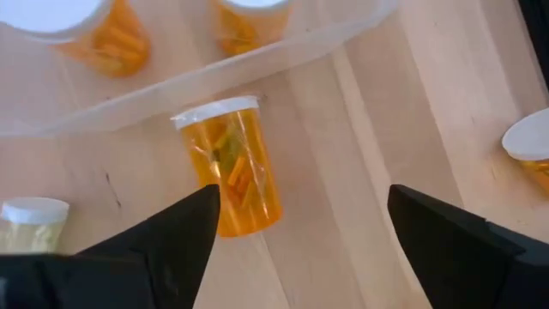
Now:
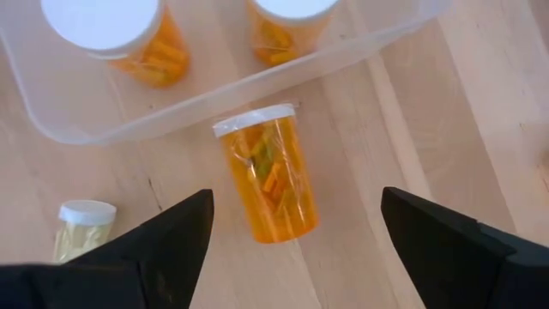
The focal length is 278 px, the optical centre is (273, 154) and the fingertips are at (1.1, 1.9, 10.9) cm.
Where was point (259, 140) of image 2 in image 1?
[223, 134]
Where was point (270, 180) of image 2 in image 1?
[234, 174]
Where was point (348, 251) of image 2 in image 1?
[313, 244]
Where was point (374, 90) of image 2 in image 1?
[338, 85]
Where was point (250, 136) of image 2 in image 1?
[213, 129]
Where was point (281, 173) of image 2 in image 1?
[246, 167]
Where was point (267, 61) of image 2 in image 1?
[230, 52]
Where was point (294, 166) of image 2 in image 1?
[257, 159]
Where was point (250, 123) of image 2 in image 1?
[210, 114]
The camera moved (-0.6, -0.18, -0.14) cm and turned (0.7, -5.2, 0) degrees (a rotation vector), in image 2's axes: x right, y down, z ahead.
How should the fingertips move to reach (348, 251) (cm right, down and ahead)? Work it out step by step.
In image 1: (313, 244)
Lens distortion: small
Corrected for the turn = (313, 244) rotated by (-0.7, 5.2, 0) degrees = (339, 249)
Shift in x = 339 - 348 = -9 px, too small to triangulate
Depth: about 17.3 cm
Right of the camera = (x - centre x) * depth / focal length = (348 - 273) * 17.3 / 278 = 4.7 cm
Down from the camera = (y - centre y) * depth / focal length = (251 - 154) * 17.3 / 278 = 6.0 cm
From the fingertips = (right, down, depth) - fingertips = (4.7, 6.0, 17.3) - (1.1, 1.9, 10.9) = (3.6, 4.1, 6.4) cm
Would closing now pinch that exact spot? no
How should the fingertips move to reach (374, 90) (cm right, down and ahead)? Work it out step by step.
In image 1: (338, 85)
Lens distortion: small
Corrected for the turn = (338, 85) rotated by (-0.7, 5.2, 0) degrees = (365, 87)
Shift in x = 365 - 374 = -9 px, too small to triangulate
Depth: about 17.8 cm
Right of the camera = (x - centre x) * depth / focal length = (374 - 273) * 17.8 / 278 = 6.5 cm
Down from the camera = (y - centre y) * depth / focal length = (90 - 154) * 17.8 / 278 = -4.1 cm
From the fingertips = (right, down, depth) - fingertips = (6.5, -4.1, 17.8) - (1.1, 1.9, 10.9) = (5.4, -6.0, 6.9) cm
Would closing now pinch that exact spot? no
